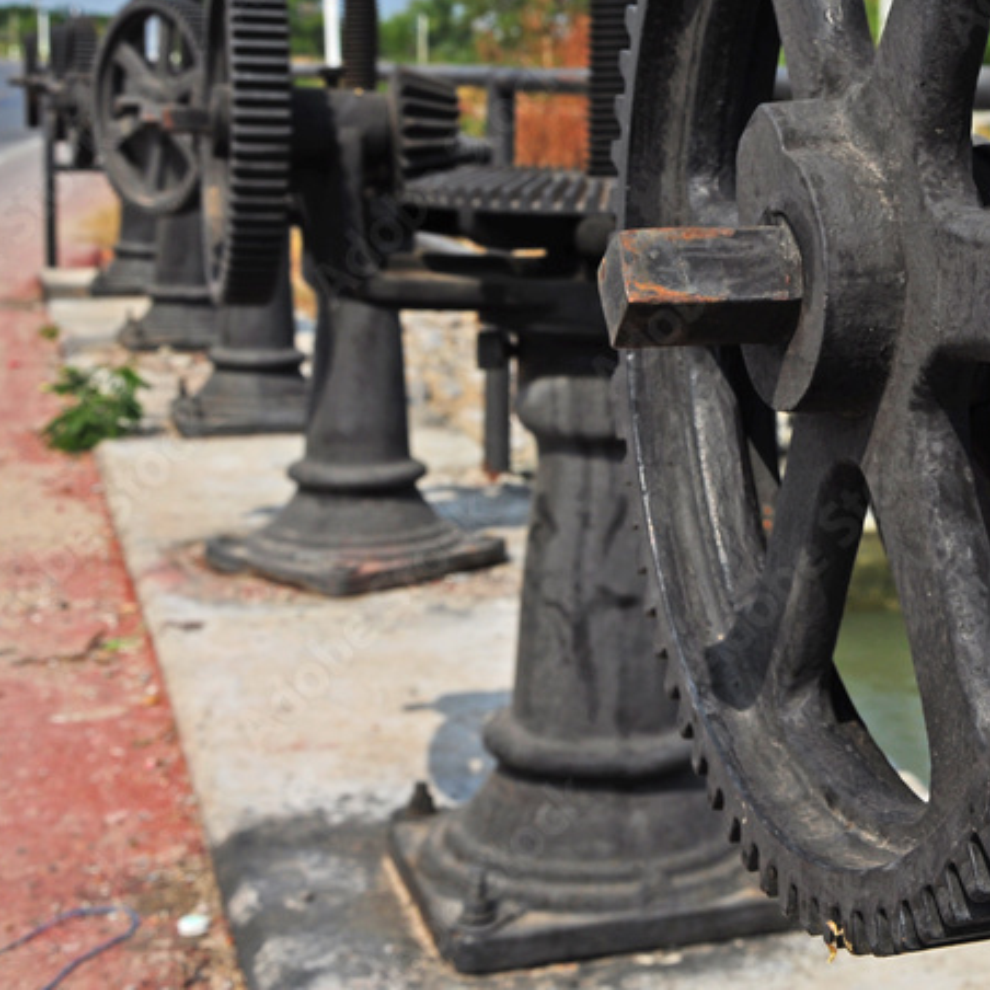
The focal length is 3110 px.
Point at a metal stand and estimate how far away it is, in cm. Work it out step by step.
Pixel: (579, 737)
Edges: (579, 342), (579, 956)
Span in pixels = 956 - 342 = 614 px
Real span ~ 60.1 cm
Distance from the camera = focal length * real span / span in pixels = 3110 * 60.1 / 614 = 304.4 cm
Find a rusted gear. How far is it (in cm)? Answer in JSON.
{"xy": [956, 277], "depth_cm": 162.6}
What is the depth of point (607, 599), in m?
3.072
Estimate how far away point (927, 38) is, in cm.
168.4
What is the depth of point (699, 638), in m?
1.864
